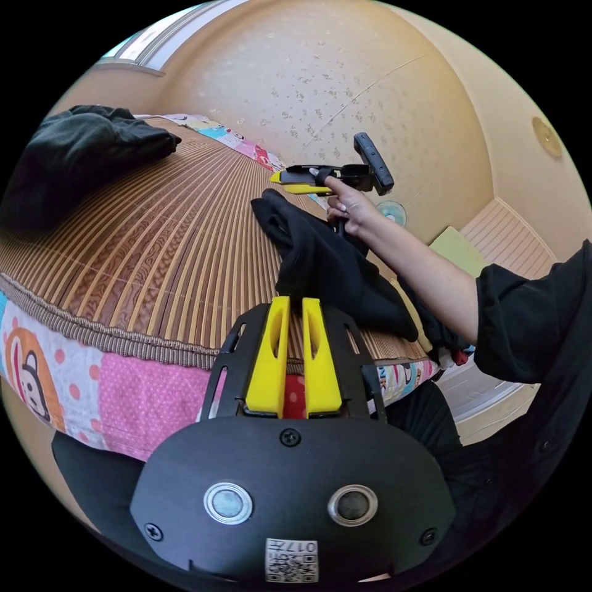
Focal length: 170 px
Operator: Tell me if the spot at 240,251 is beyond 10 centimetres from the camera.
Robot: yep
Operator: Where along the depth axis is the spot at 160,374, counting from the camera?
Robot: 9.6 centimetres
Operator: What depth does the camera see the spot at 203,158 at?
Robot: 36.2 centimetres
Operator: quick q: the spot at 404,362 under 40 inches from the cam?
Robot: yep
